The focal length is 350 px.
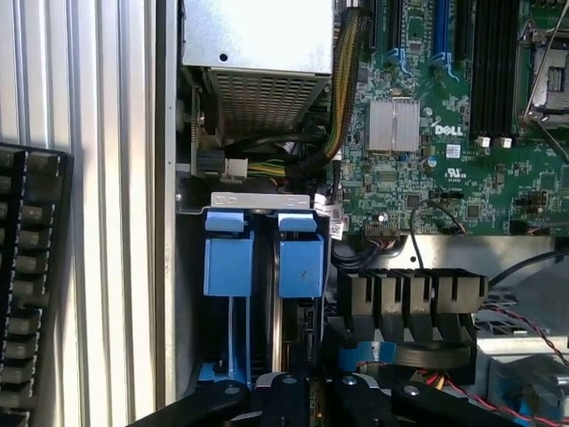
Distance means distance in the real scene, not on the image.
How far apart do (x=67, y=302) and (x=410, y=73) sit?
1.155 ft

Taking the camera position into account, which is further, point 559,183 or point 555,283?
point 559,183

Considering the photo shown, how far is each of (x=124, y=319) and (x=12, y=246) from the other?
0.341 feet

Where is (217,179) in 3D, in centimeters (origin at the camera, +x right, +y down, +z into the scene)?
(-3.9, -2.2, 20.3)

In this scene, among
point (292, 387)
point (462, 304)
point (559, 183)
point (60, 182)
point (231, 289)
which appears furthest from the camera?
point (559, 183)

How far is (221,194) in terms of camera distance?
0.154 meters

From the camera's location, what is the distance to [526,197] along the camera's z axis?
1.041 feet

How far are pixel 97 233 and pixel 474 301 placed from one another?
0.299 m

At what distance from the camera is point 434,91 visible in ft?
0.984

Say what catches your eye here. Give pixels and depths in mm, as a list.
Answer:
- disk [301,268]: 158 mm
- blue clips [228,261]: 155 mm

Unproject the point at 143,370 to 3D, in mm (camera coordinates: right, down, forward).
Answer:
(-126, 138, 312)

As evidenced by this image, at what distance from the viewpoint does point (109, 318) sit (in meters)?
0.305

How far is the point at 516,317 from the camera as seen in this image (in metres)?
0.257

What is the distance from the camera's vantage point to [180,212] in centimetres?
15.0

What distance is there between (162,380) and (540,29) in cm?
39.2

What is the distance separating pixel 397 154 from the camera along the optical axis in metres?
0.299

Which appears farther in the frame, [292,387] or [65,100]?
[65,100]

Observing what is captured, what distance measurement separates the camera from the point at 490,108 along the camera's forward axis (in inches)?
11.92
